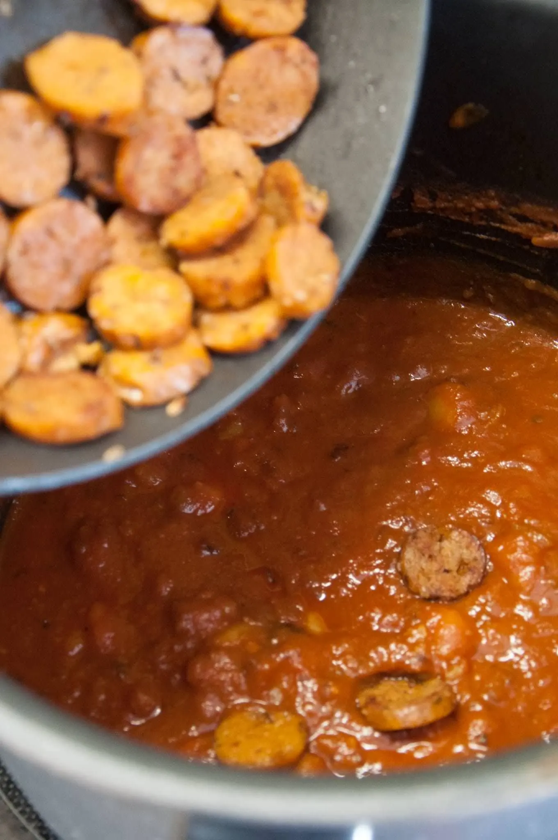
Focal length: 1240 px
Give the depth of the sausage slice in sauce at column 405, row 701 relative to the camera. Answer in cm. About 35.5 cm from the camera.
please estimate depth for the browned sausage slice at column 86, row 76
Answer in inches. I'd say 11.4 in.
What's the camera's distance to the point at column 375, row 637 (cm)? It's roughly 38.0 cm from the lens.
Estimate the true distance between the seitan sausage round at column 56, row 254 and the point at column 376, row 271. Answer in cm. That's roughly 19.6 cm.
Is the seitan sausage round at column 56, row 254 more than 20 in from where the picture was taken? No
